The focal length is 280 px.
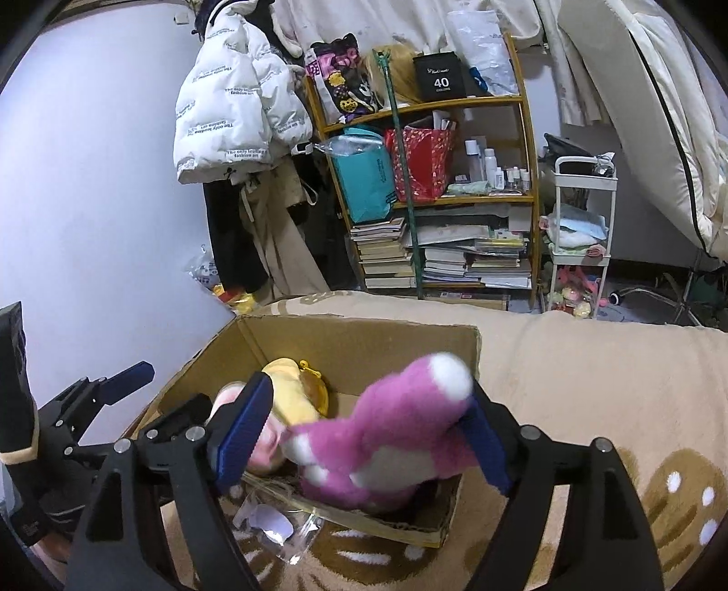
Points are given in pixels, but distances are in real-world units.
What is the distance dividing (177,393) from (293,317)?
0.139 m

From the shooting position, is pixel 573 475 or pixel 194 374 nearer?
pixel 573 475

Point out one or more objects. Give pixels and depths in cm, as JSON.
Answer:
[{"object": "rug", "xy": [592, 378], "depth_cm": 22.9}, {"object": "magenta plush", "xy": [401, 432], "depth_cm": 10.2}]

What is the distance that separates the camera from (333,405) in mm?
296

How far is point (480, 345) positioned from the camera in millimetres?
180

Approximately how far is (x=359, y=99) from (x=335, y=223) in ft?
1.670

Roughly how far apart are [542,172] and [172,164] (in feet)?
4.613

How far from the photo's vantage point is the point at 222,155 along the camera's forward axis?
24.05 inches

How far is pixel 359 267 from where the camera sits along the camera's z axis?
1.122 meters

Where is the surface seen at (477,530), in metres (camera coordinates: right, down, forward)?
(0.091, 0.182, 0.154)

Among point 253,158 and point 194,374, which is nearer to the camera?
point 194,374

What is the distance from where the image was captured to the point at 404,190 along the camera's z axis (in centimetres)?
88.0

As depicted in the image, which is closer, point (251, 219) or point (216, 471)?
point (216, 471)

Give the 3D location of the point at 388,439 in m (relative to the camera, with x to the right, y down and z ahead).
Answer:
(0.011, 0.057, 0.106)

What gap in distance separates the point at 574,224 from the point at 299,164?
1.003 meters

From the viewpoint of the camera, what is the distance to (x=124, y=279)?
814 mm

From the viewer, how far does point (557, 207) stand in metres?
0.591

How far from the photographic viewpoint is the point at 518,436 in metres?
0.070
